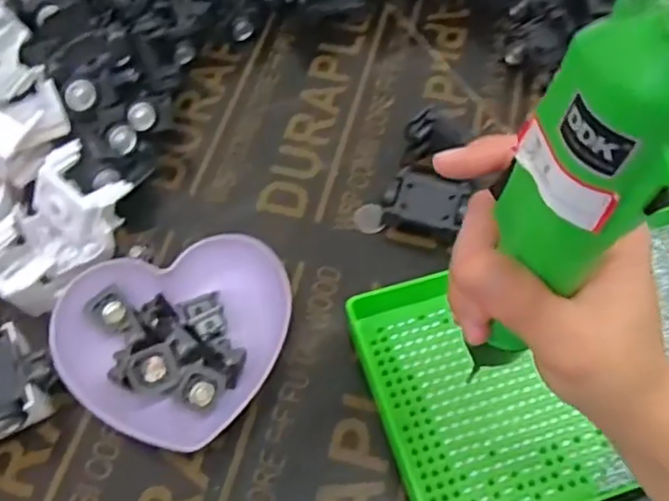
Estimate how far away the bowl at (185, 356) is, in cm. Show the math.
Edge pixels: (47, 333), (287, 333)
True span ≈ 14.9 cm
Apparent span = 287 − 47 = 240 px
Focal length ≈ 640 px
Depth = focal length × true span / apparent span = 640 × 14.9 / 240 = 39.7 cm
